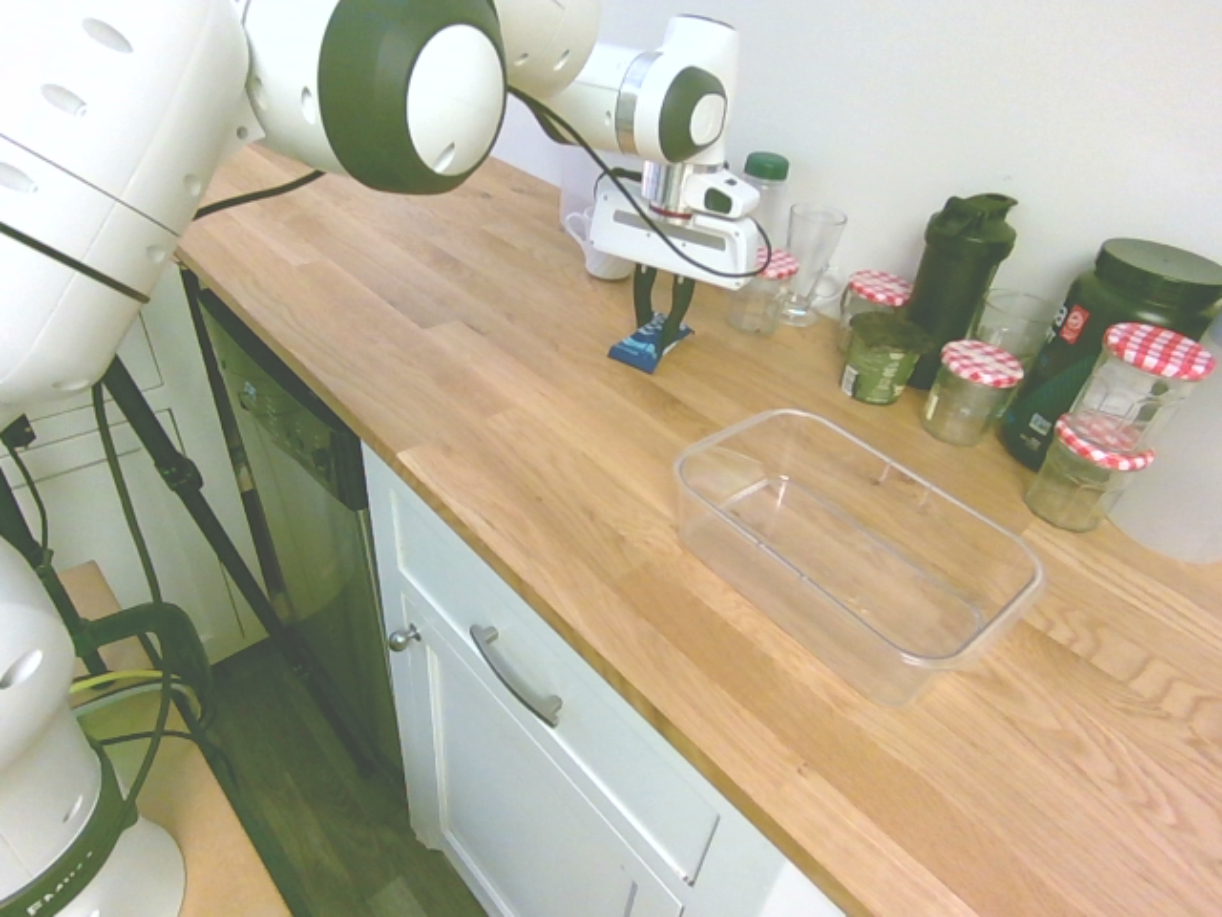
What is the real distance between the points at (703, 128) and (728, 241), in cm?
13.5
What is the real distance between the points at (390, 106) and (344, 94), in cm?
2.1
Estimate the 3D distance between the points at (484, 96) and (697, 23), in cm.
44.4
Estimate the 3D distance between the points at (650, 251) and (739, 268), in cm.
11.1
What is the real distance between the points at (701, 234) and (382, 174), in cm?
51.7
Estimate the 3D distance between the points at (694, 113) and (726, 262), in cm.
17.8
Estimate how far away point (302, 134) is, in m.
0.360
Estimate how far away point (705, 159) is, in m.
0.770
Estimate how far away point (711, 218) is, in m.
0.791
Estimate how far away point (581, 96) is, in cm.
69.3
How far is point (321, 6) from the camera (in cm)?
32.4
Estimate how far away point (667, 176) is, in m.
0.779
